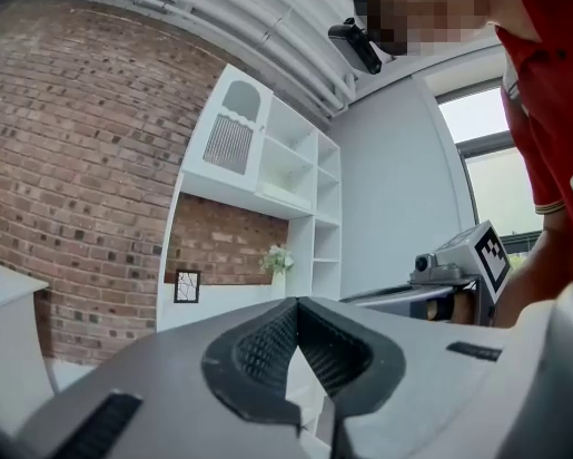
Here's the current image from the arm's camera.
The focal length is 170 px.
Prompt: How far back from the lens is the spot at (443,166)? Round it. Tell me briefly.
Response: Looking through the camera, the spot at (443,166) is about 34 inches away.

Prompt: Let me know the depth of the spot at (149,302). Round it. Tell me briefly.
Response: From the viewpoint of this photo, the spot at (149,302) is 24 inches away.

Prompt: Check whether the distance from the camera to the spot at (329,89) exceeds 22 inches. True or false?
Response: True.

